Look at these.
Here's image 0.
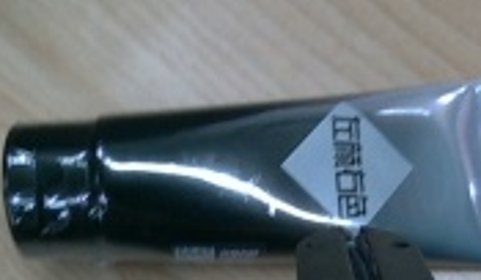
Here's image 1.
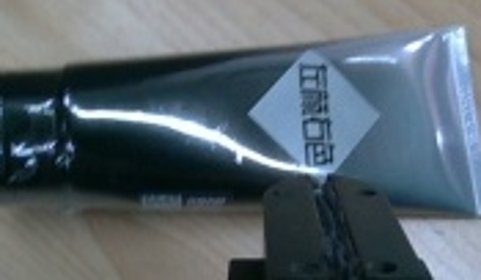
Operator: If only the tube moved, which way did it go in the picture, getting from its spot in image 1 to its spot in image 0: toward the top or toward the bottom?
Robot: toward the bottom
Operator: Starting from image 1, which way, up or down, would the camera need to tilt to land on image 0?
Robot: up
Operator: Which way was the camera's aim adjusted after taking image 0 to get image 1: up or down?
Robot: down
